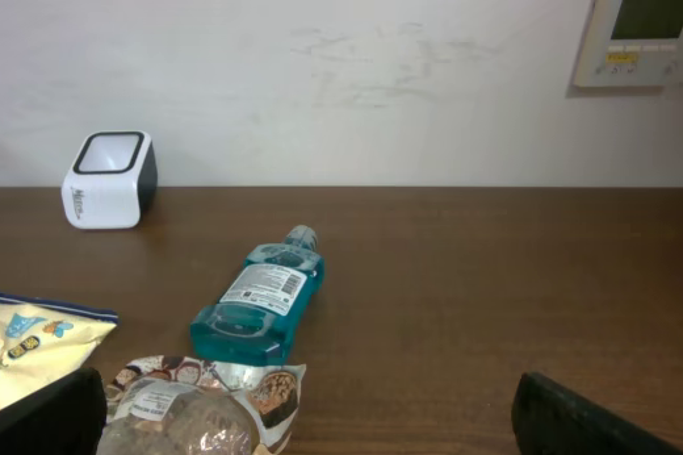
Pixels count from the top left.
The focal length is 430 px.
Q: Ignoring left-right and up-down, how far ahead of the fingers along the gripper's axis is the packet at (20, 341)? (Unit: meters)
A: ~0.167 meters
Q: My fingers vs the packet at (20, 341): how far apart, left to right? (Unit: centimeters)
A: 20.4 centimeters left
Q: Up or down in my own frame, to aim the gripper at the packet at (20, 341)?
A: down
